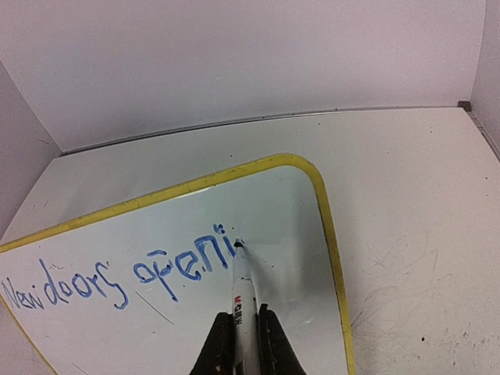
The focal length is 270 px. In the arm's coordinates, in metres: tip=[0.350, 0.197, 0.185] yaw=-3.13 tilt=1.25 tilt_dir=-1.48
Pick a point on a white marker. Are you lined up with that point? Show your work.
White marker: at (244, 294)
Spot straight below the gripper: (296, 370)
Gap right in the picture ≈ -0.001 m
Gap up in the picture ≈ 0.012 m
Picture right, in the arm's axes = (cos(yaw), sin(yaw)) = (cos(-3.13), sin(-3.13)) = (-1.000, -0.012)
Picture up, in the arm's axes = (-sin(yaw), cos(yaw)) = (0.012, -1.000)
Move = gap right * picture right + gap up * picture up = -0.001 * (-1.000, -0.012) + 0.012 * (0.012, -1.000) = (0.001, -0.012) m
Target = tip + move = (0.350, 0.197) + (0.001, -0.012) = (0.351, 0.185) m
Distance to move = sqrt(0.001^2 + (-0.012)^2) = 0.012 m
Lined up (within 0.02 m)? 0.012 < 0.02, so yes
